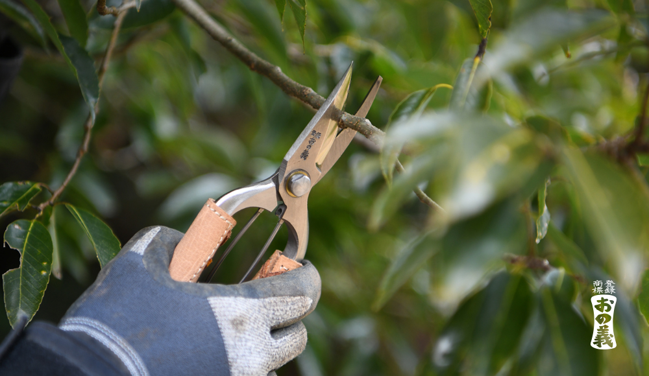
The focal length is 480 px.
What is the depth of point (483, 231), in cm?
15.4
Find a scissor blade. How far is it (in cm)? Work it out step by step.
Location: (318, 131)
Opposite edges: (300, 168), (350, 64)
Size in pixels = √((350 - 300)² + (168 - 64)²) = 115 px
Actual size ≈ 6.2 cm
Distance from the camera = focal length · actual size / size in pixels = 480 · 6.2 / 115 = 25.9 cm
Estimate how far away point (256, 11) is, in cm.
37.6
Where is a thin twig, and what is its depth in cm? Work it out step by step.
Location: (89, 118)
Opposite edges: (40, 212), (128, 4)
Size in pixels = √((128 - 40)² + (212 - 4)²) = 226 px
Actual size ≈ 13.9 cm
Distance from the camera = focal length · actual size / size in pixels = 480 · 13.9 / 226 = 29.5 cm
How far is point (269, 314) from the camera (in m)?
0.23
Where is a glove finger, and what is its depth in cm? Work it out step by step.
Location: (286, 294)
Opposite edges: (241, 295), (320, 286)
Size in pixels = √((320 - 241)² + (295 - 286)²) = 80 px
Actual size ≈ 4.0 cm
Distance from the camera = focal length · actual size / size in pixels = 480 · 4.0 / 80 = 24.0 cm
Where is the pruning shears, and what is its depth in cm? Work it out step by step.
Location: (272, 195)
Opposite edges: (187, 281), (381, 78)
Size in pixels = √((381 - 187)² + (281 - 78)²) = 281 px
Actual size ≈ 15.0 cm
Distance from the camera = focal length · actual size / size in pixels = 480 · 15.0 / 281 = 25.6 cm
